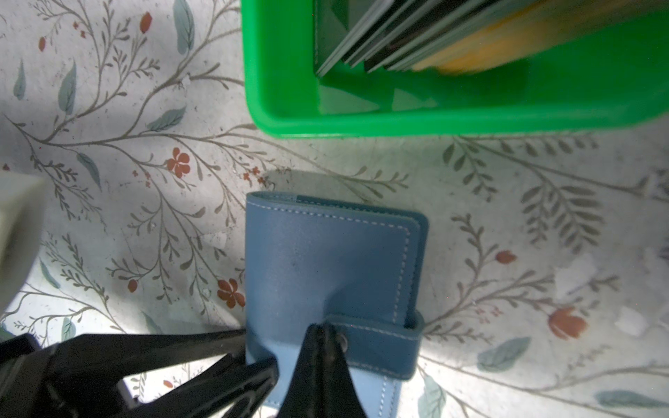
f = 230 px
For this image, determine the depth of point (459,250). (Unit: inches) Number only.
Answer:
3.8
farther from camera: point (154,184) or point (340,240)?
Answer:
point (154,184)
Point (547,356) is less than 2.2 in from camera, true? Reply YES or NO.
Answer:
NO
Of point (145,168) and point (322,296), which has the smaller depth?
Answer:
point (322,296)
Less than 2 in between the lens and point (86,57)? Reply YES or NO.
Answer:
NO
